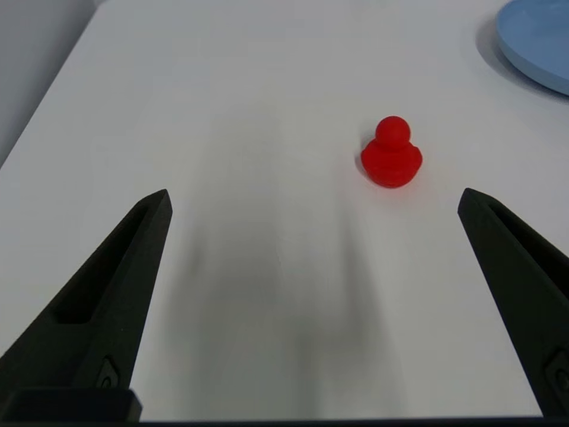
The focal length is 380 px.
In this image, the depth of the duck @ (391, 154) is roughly 0.284 m.
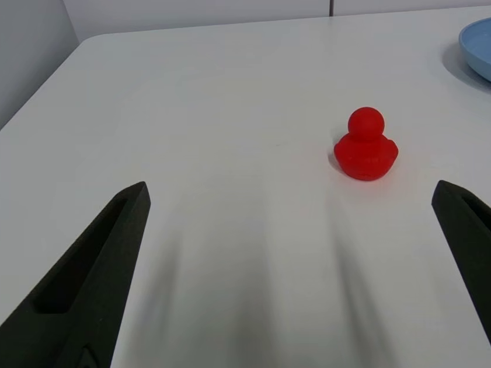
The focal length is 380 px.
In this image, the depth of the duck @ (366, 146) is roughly 0.270 m.
